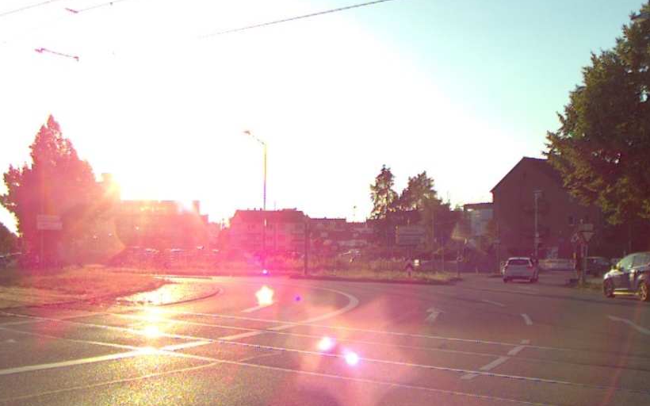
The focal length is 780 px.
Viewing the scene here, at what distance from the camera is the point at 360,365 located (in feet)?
30.6

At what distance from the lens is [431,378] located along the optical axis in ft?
28.6

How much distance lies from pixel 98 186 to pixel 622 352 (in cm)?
7182

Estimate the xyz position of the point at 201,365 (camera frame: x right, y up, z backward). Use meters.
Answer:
(-1.44, -1.81, -8.89)

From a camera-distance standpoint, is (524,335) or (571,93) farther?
(571,93)

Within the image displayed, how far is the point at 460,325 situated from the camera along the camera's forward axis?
46.7 ft

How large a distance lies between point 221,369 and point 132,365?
3.38ft

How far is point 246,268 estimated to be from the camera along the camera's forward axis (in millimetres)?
58079

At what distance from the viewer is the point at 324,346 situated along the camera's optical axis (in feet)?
35.7

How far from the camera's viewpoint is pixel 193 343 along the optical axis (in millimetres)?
10806

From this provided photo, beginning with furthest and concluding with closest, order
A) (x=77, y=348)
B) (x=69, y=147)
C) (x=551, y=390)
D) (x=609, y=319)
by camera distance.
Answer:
(x=69, y=147)
(x=609, y=319)
(x=77, y=348)
(x=551, y=390)

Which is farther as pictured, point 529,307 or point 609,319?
point 529,307

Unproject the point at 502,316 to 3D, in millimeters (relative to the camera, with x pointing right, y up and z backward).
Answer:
(3527, -2223, -16220)

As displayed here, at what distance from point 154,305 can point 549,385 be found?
9.35m

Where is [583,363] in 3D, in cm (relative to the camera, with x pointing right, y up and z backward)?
(316, -192, -1002)

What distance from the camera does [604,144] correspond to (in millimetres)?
34442

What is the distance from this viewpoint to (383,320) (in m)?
14.6

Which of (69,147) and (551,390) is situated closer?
(551,390)

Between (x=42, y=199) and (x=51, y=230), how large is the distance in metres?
5.24

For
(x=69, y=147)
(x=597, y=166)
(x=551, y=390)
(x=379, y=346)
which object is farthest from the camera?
(x=69, y=147)

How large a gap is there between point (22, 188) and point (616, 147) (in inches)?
2199

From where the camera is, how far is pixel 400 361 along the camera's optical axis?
9.80 m

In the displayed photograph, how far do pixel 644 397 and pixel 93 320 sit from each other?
885 cm
